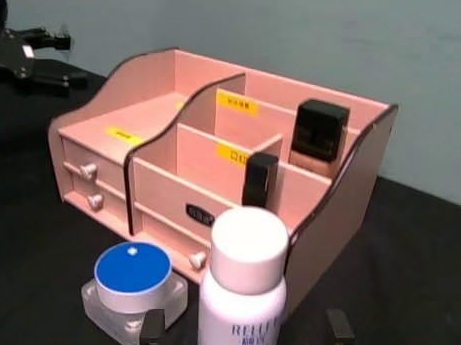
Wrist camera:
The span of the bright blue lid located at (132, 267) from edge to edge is 0.052m.
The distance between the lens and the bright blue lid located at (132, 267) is 0.276m.
